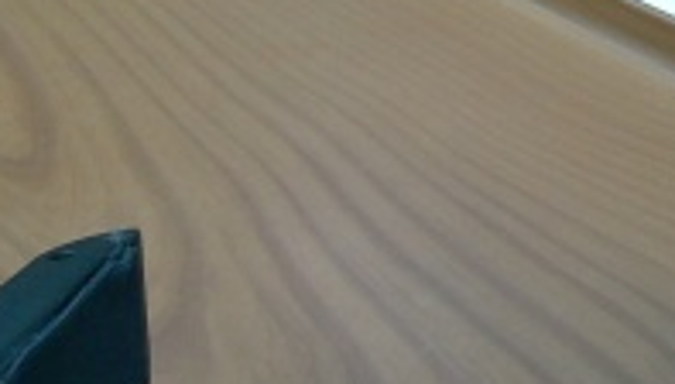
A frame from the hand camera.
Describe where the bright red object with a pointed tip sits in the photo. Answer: It's dark teal, at the lower left.
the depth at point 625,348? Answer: 144 millimeters
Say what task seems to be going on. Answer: No clear task is visible, as the camera is just facing a mostly bare wood-grained surface.
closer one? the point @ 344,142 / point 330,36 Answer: the point @ 344,142
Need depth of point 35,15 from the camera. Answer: 247 millimeters
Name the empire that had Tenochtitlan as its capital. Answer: The Aztec Empire
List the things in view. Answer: Wood-grained surface, dark pointed object, raised wooden edge
